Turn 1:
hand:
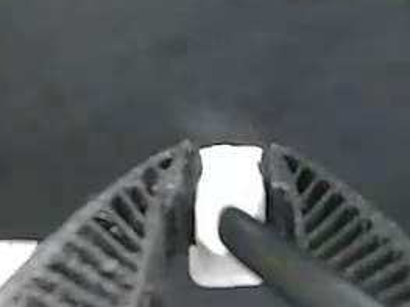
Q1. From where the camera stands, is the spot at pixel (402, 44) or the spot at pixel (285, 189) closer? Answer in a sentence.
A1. The spot at pixel (285, 189) is closer.

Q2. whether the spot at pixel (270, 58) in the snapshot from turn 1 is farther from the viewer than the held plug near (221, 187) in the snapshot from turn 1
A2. Yep

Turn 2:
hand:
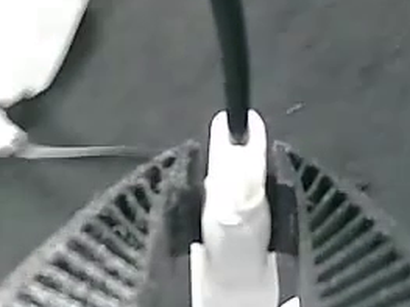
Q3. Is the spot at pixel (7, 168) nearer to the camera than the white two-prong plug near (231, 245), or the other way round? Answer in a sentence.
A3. That would be the white two-prong plug near (231, 245).

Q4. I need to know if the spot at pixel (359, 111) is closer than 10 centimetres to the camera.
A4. Nope

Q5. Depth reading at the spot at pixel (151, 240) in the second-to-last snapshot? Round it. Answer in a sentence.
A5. I'd estimate 11 centimetres.

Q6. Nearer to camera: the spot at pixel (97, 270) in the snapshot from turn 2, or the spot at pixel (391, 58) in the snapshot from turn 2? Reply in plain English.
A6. The spot at pixel (97, 270) in the snapshot from turn 2, I think.

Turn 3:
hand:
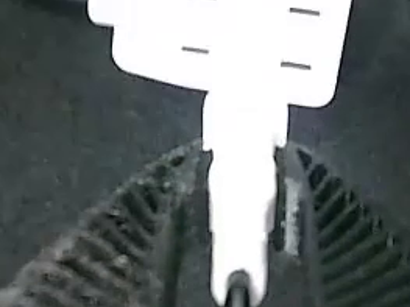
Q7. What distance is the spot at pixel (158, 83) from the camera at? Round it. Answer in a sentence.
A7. I'd say 18 centimetres.

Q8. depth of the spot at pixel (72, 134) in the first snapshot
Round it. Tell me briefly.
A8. Estimated at 22 centimetres.

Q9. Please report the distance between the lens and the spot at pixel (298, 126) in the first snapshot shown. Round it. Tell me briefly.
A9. 22 centimetres.

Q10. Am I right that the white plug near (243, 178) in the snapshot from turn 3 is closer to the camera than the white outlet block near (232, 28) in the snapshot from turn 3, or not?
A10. Yep

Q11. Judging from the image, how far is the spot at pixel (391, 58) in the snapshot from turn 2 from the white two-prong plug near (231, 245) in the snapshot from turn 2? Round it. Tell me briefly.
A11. About 14 centimetres apart.

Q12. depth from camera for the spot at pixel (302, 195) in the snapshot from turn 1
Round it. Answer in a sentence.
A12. It's about 12 centimetres away.

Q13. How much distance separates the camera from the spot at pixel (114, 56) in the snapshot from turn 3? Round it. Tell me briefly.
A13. Depth: 16 centimetres.

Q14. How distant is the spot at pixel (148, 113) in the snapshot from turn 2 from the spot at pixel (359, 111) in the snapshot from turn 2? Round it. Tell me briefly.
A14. Close to 9 centimetres.

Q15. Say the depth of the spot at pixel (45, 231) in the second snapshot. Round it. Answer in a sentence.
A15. It's roughly 28 centimetres from the lens.

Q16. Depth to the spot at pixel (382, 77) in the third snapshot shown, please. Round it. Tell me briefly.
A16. 17 centimetres or so.

